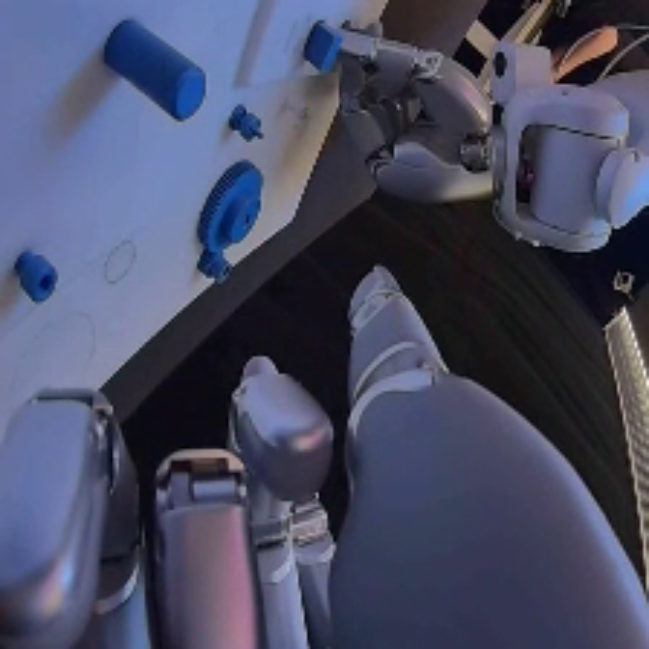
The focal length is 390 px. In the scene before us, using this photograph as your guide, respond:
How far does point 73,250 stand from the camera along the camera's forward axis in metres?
0.167

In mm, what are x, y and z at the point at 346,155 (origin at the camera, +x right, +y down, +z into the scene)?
(27, -188, 530)

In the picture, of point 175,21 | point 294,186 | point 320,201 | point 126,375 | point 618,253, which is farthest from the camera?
point 618,253

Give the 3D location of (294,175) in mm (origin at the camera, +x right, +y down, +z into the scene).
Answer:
(-32, -121, 393)

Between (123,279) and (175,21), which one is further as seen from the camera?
(123,279)

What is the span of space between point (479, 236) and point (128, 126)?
188.9 centimetres

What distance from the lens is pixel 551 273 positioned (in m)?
2.202

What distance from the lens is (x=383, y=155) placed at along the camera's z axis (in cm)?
30.8

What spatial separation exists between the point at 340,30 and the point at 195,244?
0.162 meters

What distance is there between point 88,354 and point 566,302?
8.145ft

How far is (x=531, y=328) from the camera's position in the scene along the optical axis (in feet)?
5.449

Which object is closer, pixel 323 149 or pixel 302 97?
pixel 302 97

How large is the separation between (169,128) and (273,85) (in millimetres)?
97

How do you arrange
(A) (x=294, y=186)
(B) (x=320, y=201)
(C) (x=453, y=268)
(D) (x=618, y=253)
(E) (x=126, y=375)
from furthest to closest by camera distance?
(D) (x=618, y=253), (C) (x=453, y=268), (B) (x=320, y=201), (A) (x=294, y=186), (E) (x=126, y=375)

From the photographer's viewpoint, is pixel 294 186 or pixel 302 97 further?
pixel 294 186

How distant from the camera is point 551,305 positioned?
6.389 feet

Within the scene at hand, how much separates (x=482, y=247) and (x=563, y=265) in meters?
1.053

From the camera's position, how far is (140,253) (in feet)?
0.743

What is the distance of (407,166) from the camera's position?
300mm

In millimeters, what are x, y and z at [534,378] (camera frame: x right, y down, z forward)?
(865, 152, 1459)

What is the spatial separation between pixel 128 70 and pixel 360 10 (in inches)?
8.69

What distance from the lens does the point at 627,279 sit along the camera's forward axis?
2210 mm

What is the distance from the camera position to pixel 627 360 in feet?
6.431
